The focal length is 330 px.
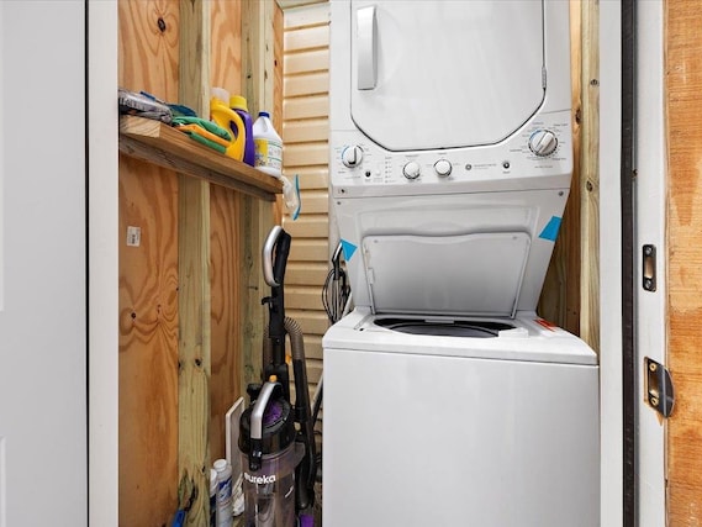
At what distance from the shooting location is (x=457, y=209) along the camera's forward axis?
3.65ft

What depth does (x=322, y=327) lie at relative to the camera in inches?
78.7

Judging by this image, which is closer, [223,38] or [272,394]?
[272,394]

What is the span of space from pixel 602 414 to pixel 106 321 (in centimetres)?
110

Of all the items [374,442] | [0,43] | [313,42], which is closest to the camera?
[0,43]

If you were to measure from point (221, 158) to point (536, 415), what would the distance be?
129cm

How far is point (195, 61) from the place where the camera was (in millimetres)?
1275

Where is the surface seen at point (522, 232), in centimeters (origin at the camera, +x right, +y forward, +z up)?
(59, 113, 11)

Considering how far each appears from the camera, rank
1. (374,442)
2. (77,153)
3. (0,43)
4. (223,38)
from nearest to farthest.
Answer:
1. (0,43)
2. (77,153)
3. (374,442)
4. (223,38)

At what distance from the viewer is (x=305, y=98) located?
2068 mm

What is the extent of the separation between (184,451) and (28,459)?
75 cm

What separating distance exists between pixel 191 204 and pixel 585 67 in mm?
1446

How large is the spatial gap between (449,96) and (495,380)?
87cm

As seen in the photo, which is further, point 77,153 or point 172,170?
point 172,170

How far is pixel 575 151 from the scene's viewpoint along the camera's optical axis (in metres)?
1.17

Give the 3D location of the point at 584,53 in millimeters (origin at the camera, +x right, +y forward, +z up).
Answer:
(741, 1034, 666)

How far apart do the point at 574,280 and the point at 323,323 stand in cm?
130

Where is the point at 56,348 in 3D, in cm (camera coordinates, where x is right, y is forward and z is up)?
(-61, 68, -18)

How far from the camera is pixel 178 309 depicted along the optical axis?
1.29 meters

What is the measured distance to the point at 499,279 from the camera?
1.22m

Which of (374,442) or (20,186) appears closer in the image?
(20,186)

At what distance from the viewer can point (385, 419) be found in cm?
92

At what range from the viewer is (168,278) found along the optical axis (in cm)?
125
